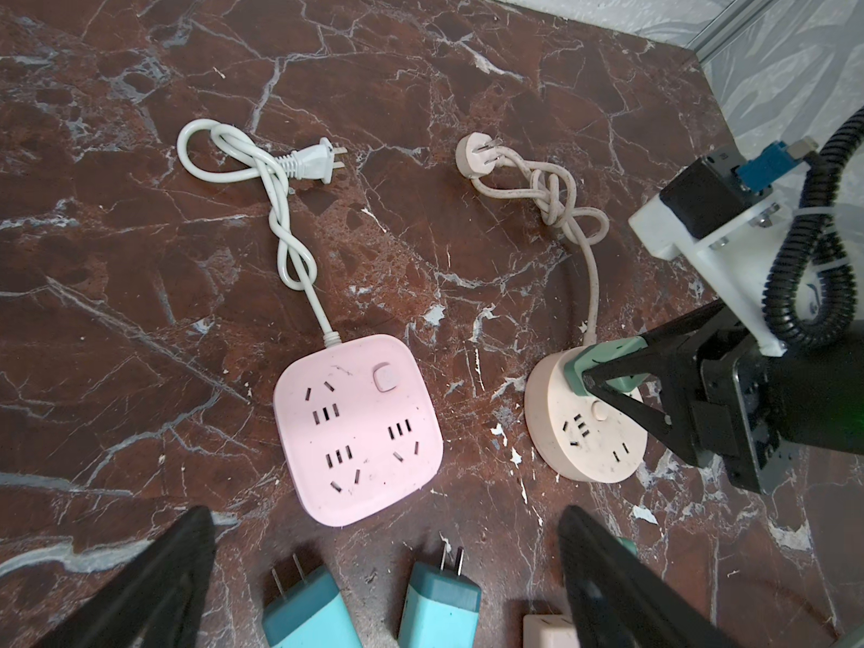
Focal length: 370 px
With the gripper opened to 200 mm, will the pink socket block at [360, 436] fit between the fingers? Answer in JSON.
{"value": true}
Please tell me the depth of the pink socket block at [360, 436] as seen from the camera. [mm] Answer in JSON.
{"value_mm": 229}
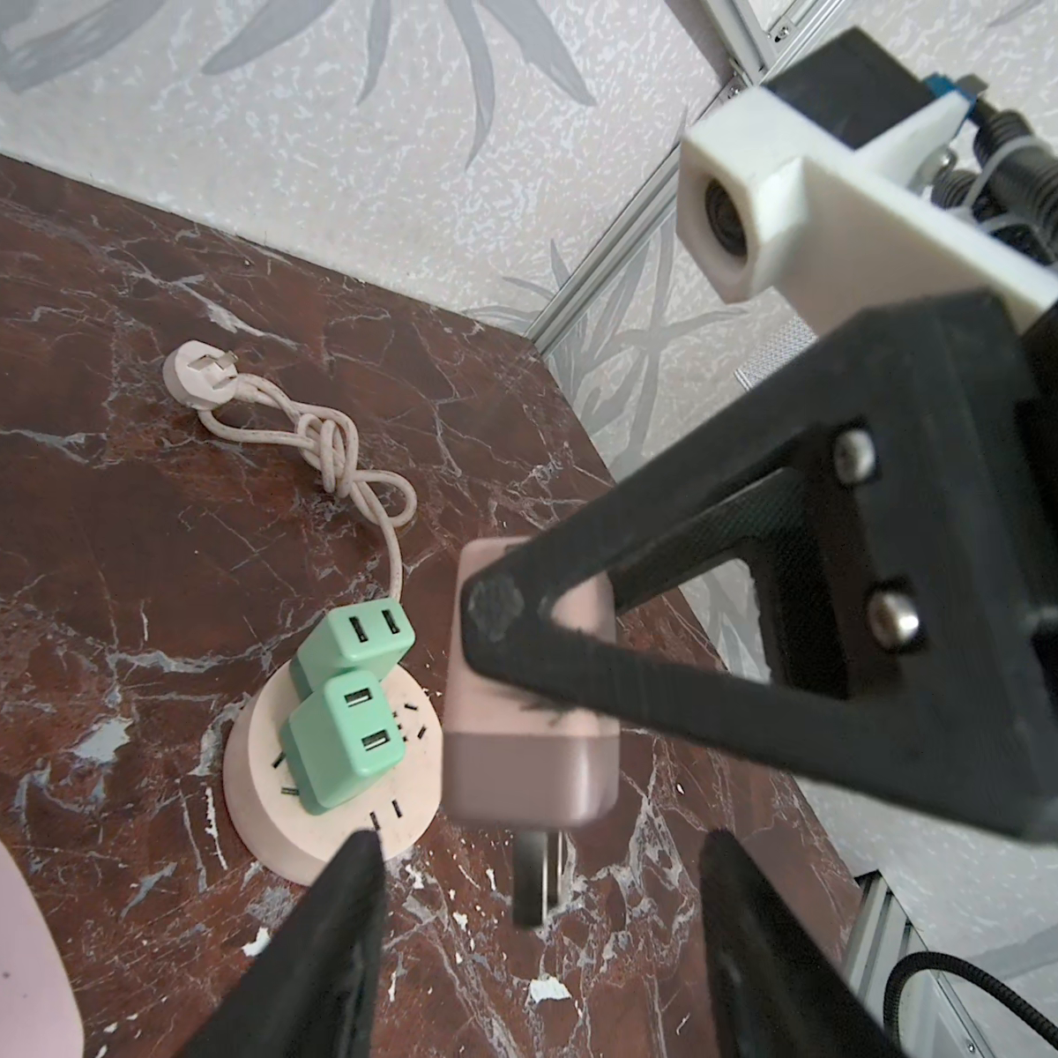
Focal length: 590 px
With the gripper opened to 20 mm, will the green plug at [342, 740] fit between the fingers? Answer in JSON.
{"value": false}
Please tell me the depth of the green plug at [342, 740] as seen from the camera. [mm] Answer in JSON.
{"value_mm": 235}
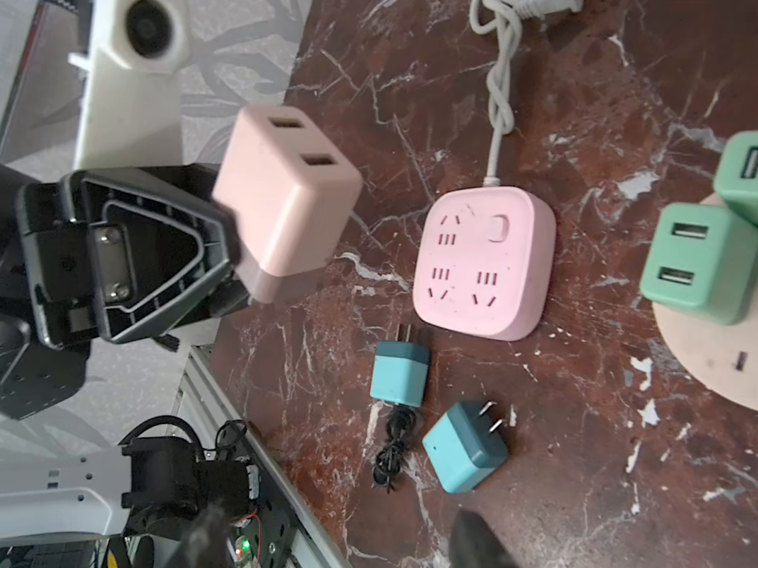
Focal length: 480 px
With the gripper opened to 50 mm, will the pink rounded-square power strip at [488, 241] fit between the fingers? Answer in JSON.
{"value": false}
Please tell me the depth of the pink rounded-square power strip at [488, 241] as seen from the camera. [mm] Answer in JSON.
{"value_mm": 331}
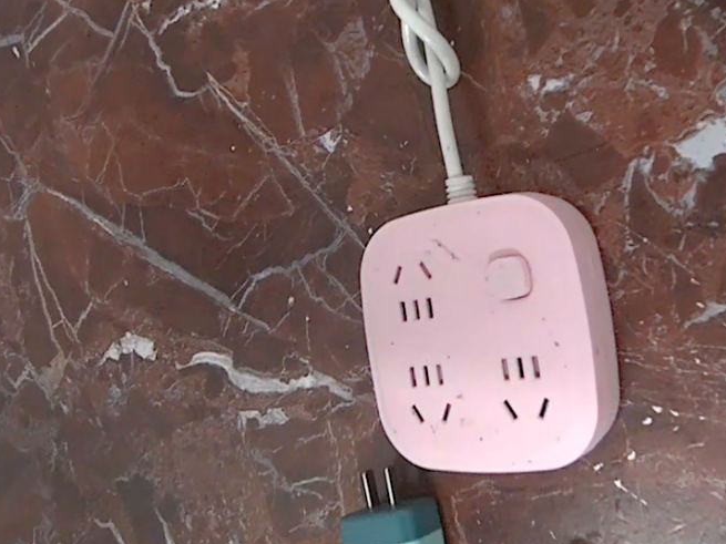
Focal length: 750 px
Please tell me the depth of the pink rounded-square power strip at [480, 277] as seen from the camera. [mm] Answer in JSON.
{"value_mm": 288}
